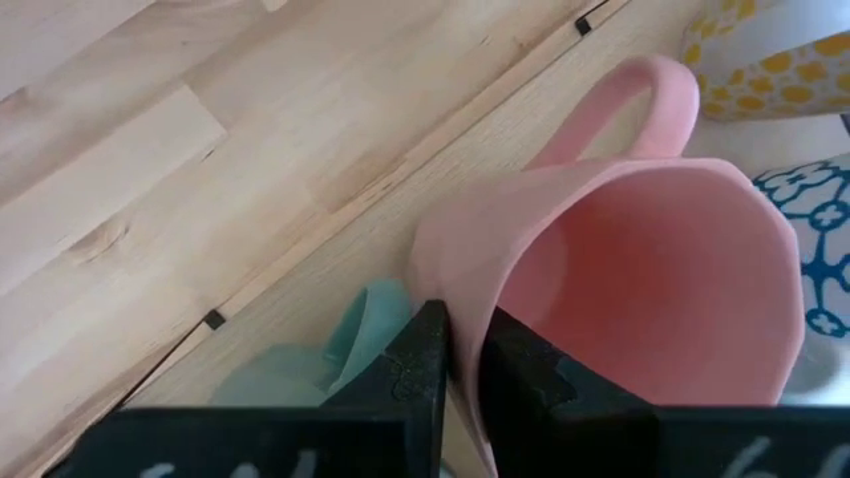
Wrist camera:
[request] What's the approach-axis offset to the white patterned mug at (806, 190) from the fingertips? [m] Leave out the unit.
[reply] 0.063
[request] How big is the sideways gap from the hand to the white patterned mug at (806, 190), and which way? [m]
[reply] right by 0.135
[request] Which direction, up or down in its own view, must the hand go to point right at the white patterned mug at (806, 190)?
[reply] up
